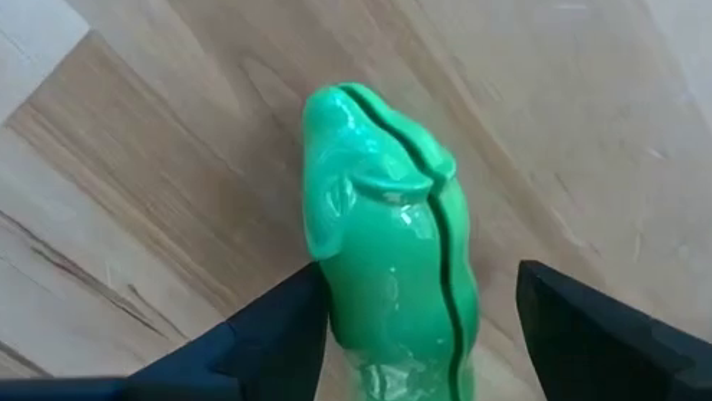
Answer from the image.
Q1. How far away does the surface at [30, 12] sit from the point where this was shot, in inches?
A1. 3.8 in

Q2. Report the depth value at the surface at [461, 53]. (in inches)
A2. 3.7 in

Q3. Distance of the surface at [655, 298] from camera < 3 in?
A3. no

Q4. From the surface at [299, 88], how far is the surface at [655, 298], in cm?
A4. 10.3 cm

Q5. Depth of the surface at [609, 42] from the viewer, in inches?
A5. 3.6 in

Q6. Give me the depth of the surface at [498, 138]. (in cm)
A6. 10.1 cm

